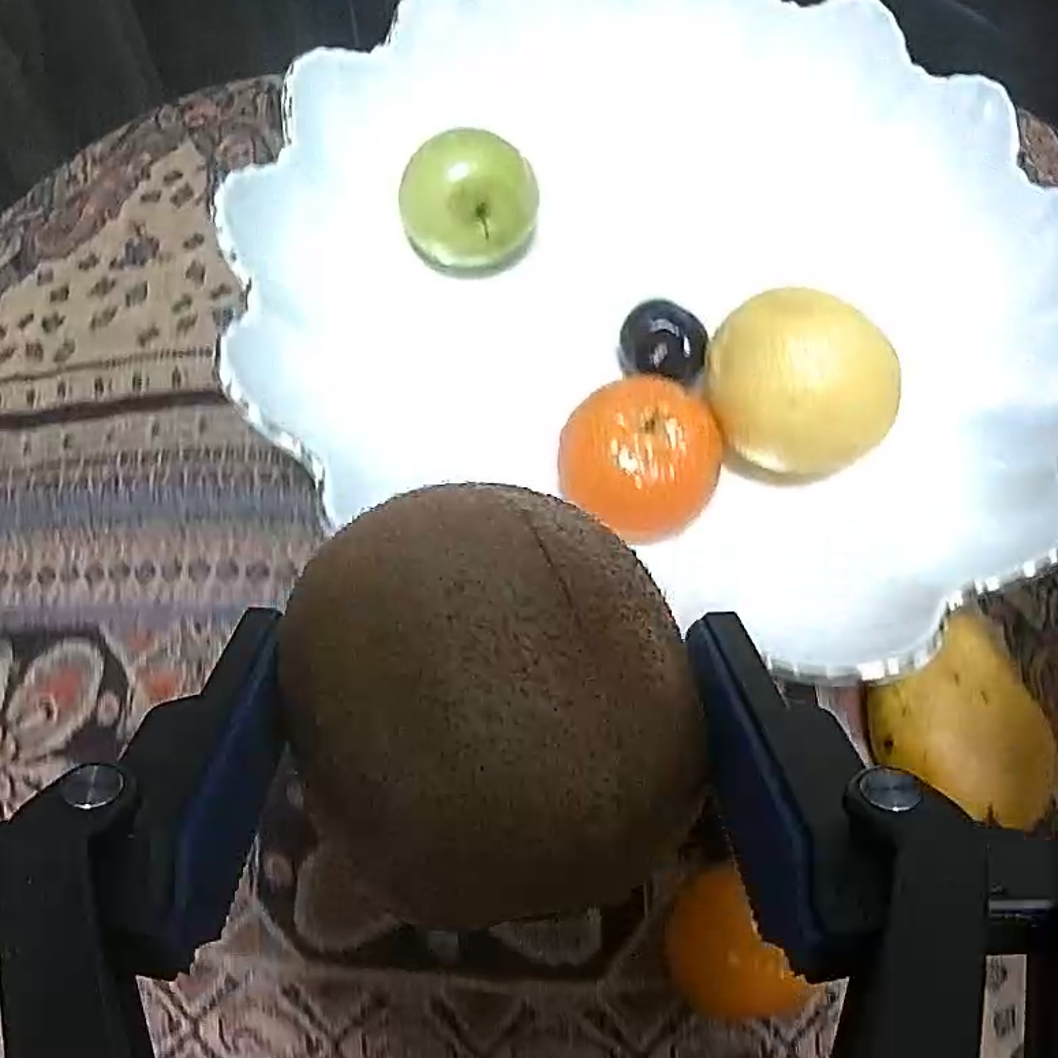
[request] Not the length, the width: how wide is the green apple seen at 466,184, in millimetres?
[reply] 47 millimetres
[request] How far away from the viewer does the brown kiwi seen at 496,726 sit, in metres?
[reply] 0.088 metres
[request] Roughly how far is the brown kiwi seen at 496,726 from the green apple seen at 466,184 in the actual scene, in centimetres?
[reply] 21.0 centimetres
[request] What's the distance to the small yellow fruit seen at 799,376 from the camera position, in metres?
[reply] 0.216 metres
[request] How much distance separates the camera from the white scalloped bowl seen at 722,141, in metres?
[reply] 0.311 metres
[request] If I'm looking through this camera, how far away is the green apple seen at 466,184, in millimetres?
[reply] 267 millimetres
